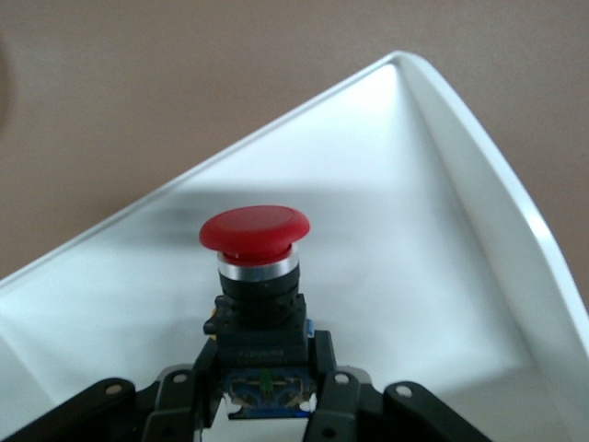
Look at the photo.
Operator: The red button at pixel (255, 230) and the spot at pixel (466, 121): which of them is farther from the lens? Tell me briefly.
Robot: The more distant is the spot at pixel (466, 121).
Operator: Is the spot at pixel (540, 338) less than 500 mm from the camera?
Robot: yes
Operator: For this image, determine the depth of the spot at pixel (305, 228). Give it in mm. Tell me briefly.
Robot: Around 140 mm.
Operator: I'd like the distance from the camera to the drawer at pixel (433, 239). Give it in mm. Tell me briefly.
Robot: Estimated at 244 mm.
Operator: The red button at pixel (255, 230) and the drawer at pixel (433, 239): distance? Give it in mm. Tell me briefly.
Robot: Best guess: 157 mm.
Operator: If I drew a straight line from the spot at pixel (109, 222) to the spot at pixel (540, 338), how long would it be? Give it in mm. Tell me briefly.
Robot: Approximately 295 mm.
